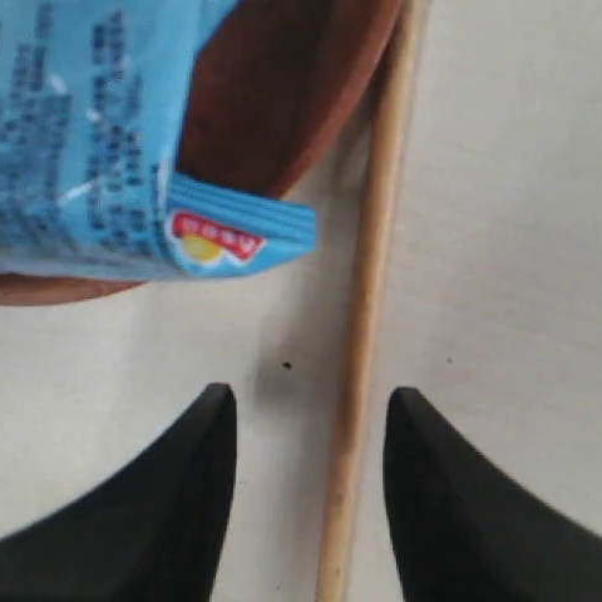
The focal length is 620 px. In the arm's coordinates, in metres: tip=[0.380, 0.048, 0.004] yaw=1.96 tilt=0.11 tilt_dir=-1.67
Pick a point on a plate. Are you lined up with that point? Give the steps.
Plate: pixel (281, 114)
Going straight down, the gripper lands at: (307, 406)
Offset right in the picture ≈ -0.007 m
Offset up in the picture ≈ 0.062 m
Picture right, in the arm's axes = (cos(yaw), sin(yaw)) = (cos(1.96), sin(1.96)) = (-0.379, 0.925)
Picture up, in the arm's axes = (-sin(yaw), cos(yaw)) = (-0.925, -0.379)
Move = offset right · picture right + offset up · picture up = -0.007 · (-0.379, 0.925) + 0.062 · (-0.925, -0.379) = (-0.055, -0.030) m
Target = tip + move = (0.380, 0.048) + (-0.055, -0.030) = (0.325, 0.018) m
Length of the move = √((-0.055)² + (-0.030)²) = 0.063 m
Lined up (within 0.02 m)? 0.063 ≥ 0.02, so no
